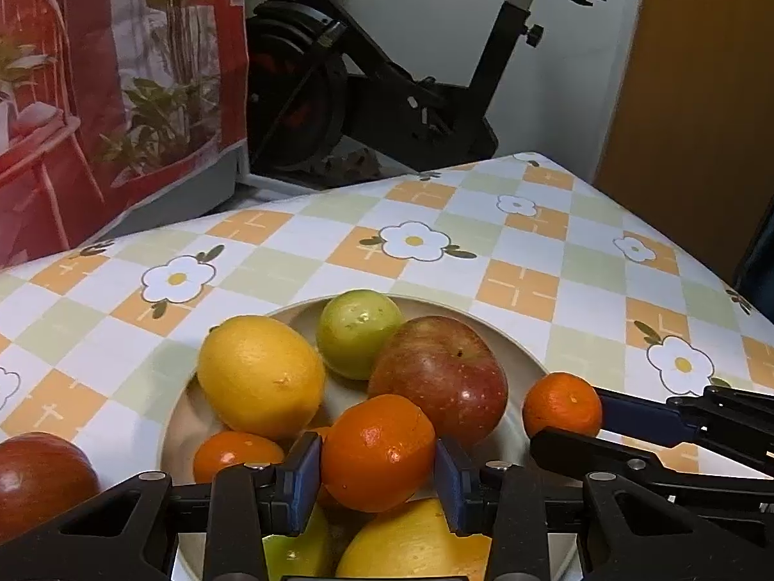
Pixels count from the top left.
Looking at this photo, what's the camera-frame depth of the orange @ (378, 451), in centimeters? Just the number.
13.6

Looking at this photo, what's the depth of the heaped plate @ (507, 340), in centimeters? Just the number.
25.4

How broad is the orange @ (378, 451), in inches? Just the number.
1.5

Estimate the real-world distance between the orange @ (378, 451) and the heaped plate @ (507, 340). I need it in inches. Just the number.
5.5

